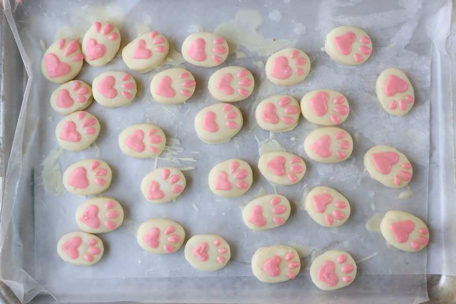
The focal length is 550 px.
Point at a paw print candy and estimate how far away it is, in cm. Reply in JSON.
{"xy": [388, 166], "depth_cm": 47.6}
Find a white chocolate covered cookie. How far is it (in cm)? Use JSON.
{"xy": [275, 264], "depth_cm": 47.1}
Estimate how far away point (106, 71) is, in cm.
50.1
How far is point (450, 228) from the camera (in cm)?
48.1
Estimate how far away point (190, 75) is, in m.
0.489
